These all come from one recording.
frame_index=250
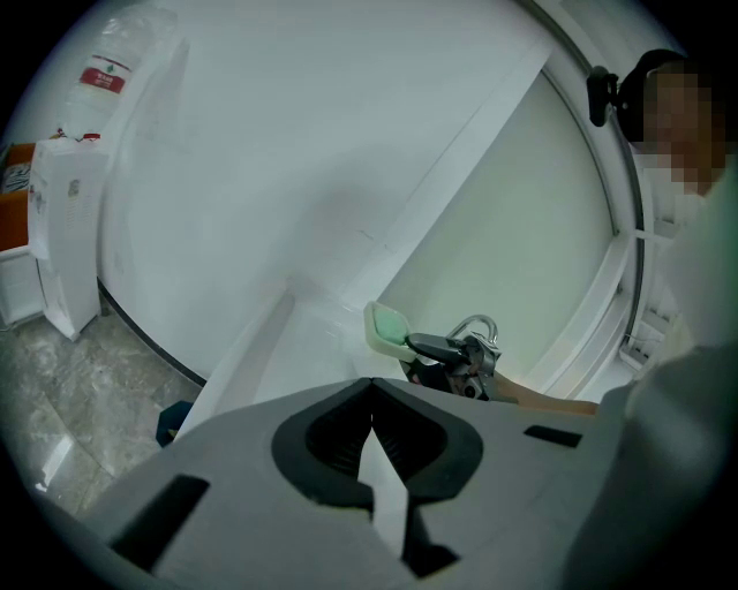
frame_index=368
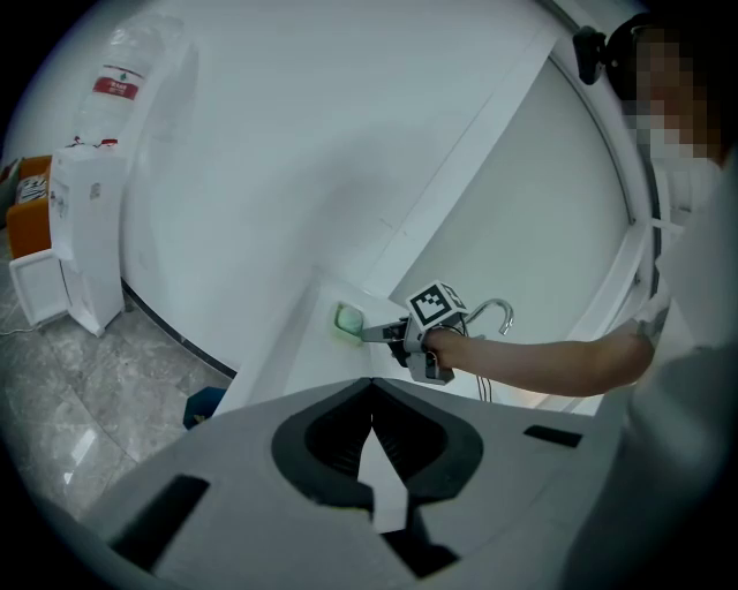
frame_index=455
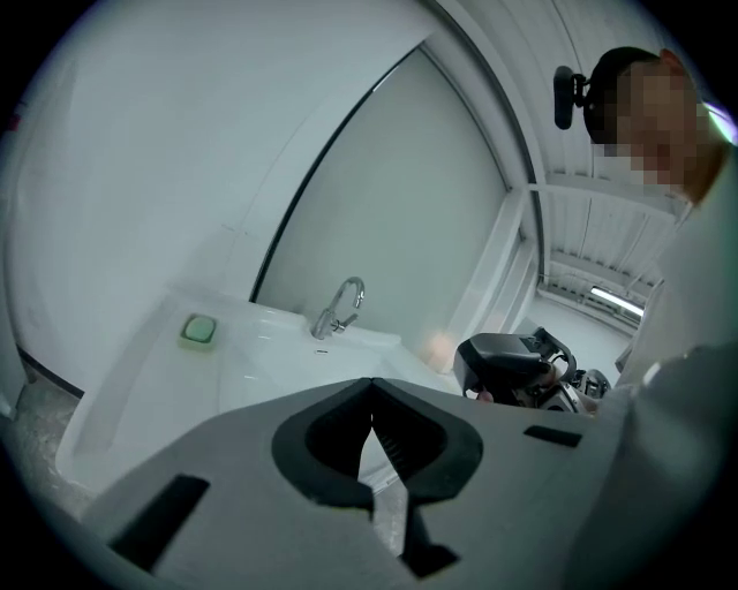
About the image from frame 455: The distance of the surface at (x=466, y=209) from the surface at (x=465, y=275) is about 0.563 m.
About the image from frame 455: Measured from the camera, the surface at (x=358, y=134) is 0.586 m away.
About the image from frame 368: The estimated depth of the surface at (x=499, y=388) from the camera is 0.602 m.
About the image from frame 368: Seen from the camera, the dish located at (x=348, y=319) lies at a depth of 0.389 m.
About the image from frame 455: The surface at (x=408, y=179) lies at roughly 0.783 m from the camera.
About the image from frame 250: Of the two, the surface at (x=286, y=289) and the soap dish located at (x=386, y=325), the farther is the surface at (x=286, y=289).
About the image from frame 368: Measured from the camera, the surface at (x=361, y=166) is 0.396 m away.
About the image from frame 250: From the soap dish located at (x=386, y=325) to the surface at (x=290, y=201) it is 0.385 m.
